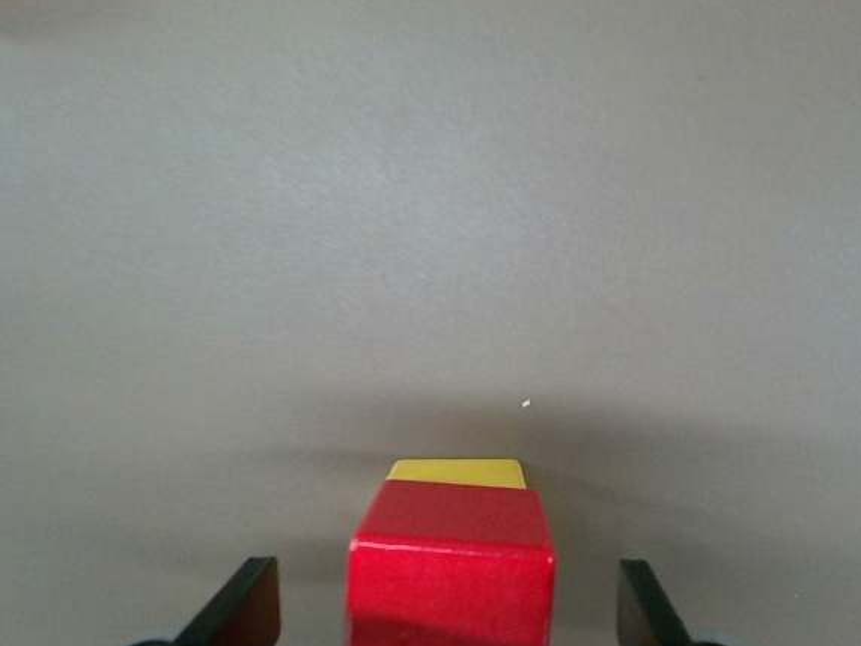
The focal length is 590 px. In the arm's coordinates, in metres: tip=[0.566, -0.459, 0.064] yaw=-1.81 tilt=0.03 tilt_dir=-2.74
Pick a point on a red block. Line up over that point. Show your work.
Red block: pixel (453, 595)
Where the gripper would land: (449, 573)
Offset right in the picture ≈ 0.002 m
Offset up in the picture ≈ 0.005 m, after correcting for the viewing angle (in raw pixels, the point is below the landing spot)
Picture right, in the arm's axes = (cos(yaw), sin(yaw)) = (cos(-1.81), sin(-1.81)) = (-0.237, -0.972)
Picture up, in the arm's axes = (-sin(yaw), cos(yaw)) = (0.972, -0.237)
Move = offset right * picture right + offset up * picture up = 0.002 * (-0.237, -0.972) + 0.005 * (0.972, -0.237) = (0.004, -0.003) m
New position = tip + move = (0.566, -0.459) + (0.004, -0.003) = (0.570, -0.462) m
Length of the move = sqrt(0.004^2 + (-0.003)^2) = 0.005 m
Lined up already (within 0.02 m)? 0.005 < 0.02, so yes
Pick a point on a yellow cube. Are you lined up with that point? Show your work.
Yellow cube: pixel (455, 473)
Where the gripper would land: (449, 573)
Offset right in the picture ≈ -0.001 m
Offset up in the picture ≈ 0.013 m
Picture right, in the arm's axes = (cos(yaw), sin(yaw)) = (cos(-1.81), sin(-1.81)) = (-0.237, -0.972)
Picture up, in the arm's axes = (-sin(yaw), cos(yaw)) = (0.972, -0.237)
Move = offset right * picture right + offset up * picture up = -0.001 * (-0.237, -0.972) + 0.013 * (0.972, -0.237) = (0.013, -0.002) m
New position = tip + move = (0.566, -0.459) + (0.013, -0.002) = (0.579, -0.461) m
Length of the move = sqrt(0.013^2 + (-0.002)^2) = 0.013 m
Lined up (within 0.02 m)? 0.013 < 0.02, so yes
